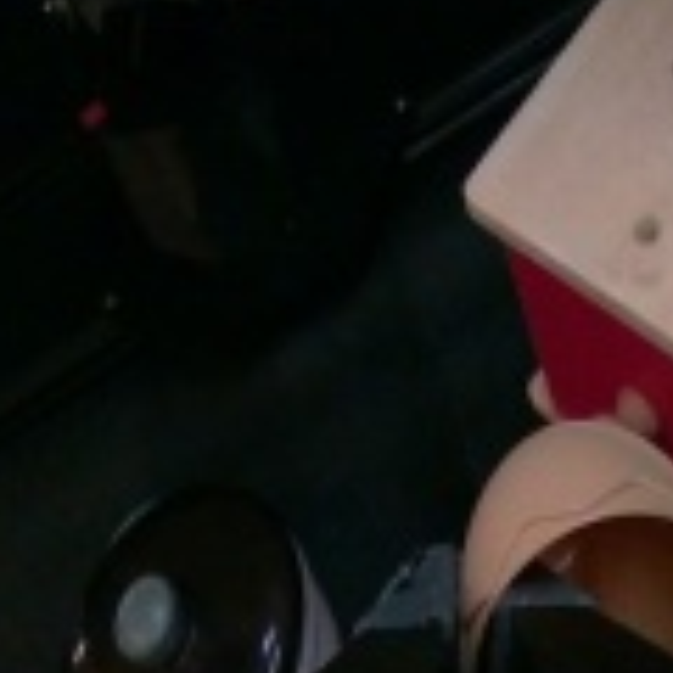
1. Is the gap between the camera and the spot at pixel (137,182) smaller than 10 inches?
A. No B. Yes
A.
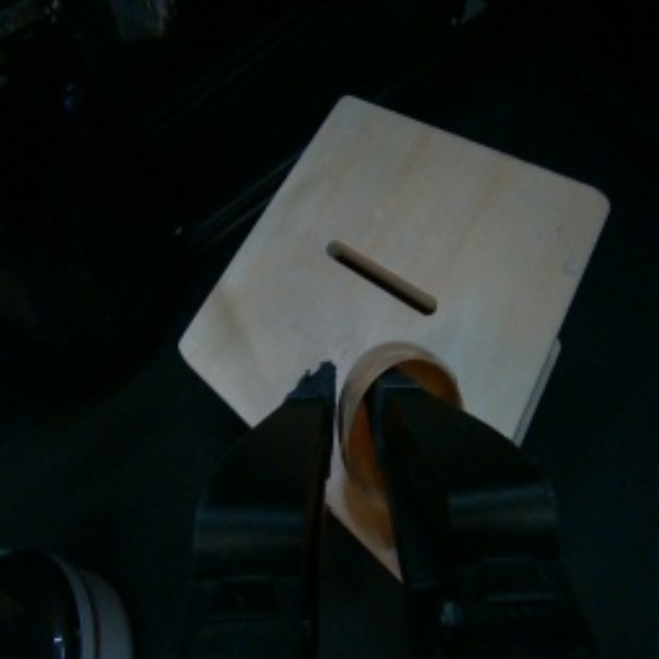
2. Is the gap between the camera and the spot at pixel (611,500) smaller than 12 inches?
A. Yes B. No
A.
